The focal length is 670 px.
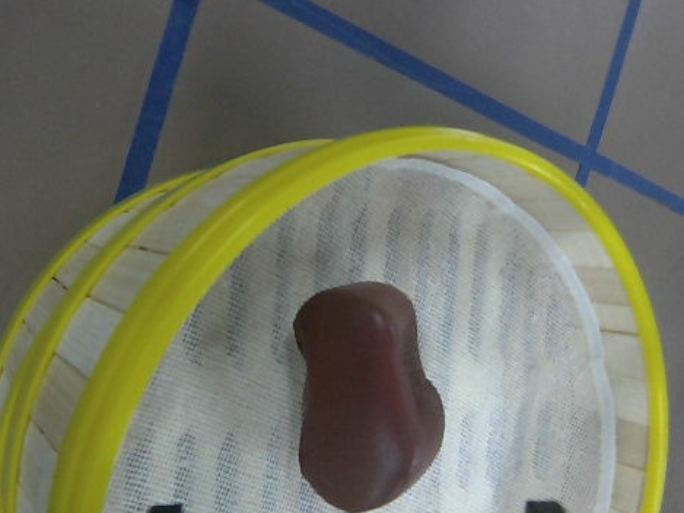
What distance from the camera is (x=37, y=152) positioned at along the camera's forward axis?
0.24 metres

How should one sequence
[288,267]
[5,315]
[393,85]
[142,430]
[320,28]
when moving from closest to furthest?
[142,430]
[288,267]
[5,315]
[320,28]
[393,85]

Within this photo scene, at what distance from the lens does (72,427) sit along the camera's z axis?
0.486ft

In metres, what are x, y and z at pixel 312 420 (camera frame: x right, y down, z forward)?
(-0.008, 0.047, 0.193)

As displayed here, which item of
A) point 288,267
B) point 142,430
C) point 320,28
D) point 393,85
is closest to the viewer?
point 142,430

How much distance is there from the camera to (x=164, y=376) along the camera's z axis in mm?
182

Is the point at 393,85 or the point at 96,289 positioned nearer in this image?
the point at 96,289

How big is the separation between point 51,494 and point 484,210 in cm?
16.4

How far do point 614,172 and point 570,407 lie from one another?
18.5 centimetres

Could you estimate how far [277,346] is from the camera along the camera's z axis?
0.671ft

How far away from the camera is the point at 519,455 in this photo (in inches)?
10.55

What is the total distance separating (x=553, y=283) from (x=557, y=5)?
18.1cm

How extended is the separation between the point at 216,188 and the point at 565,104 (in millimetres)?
263

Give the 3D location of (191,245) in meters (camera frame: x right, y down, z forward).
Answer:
(-0.035, -0.003, 0.158)

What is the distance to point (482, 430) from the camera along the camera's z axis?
25.7cm

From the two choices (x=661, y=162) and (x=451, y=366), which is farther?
(x=661, y=162)

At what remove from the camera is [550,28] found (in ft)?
1.20

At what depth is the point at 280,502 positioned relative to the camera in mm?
209

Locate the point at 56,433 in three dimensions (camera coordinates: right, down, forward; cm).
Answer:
(-6.8, 4.2, 15.5)

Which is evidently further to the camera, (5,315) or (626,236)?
(626,236)

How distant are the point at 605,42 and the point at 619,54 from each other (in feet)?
0.04

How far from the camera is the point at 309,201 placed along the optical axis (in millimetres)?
205

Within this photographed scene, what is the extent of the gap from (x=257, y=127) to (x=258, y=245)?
0.340 ft
